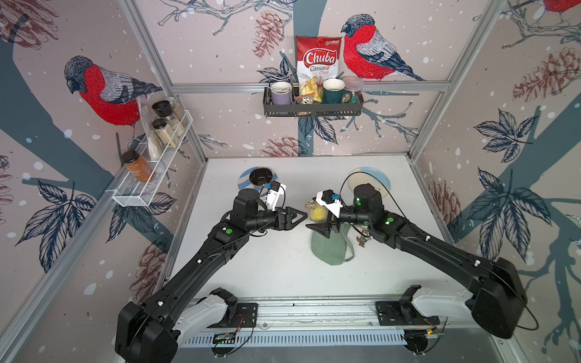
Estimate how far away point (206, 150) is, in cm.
124.8
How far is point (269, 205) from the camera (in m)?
0.668
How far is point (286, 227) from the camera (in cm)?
62.7
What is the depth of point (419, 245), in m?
0.510
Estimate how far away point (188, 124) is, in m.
0.928
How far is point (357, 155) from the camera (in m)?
1.270
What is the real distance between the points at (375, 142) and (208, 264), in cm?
107.7
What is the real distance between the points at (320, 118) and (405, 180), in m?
0.539
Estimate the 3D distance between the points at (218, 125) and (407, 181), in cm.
100.2
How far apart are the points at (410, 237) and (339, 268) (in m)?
0.398
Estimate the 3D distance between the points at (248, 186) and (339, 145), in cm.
55.5
